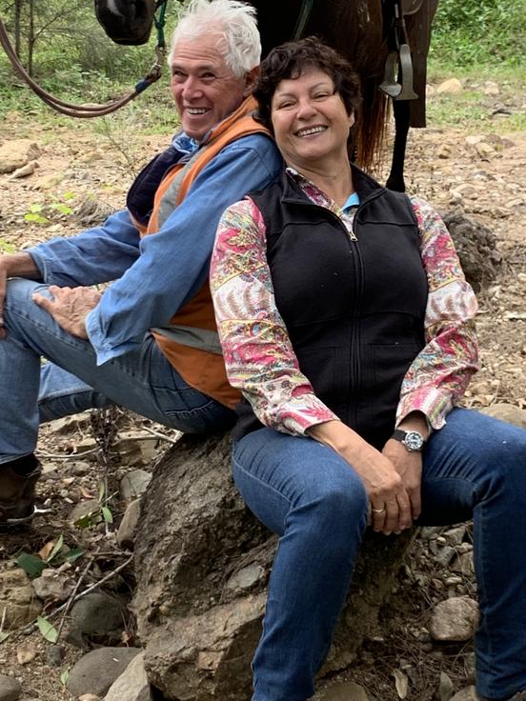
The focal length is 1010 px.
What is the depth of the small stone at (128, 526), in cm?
277.1
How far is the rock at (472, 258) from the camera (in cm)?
451.6
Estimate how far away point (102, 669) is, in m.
2.400
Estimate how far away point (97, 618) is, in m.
2.590
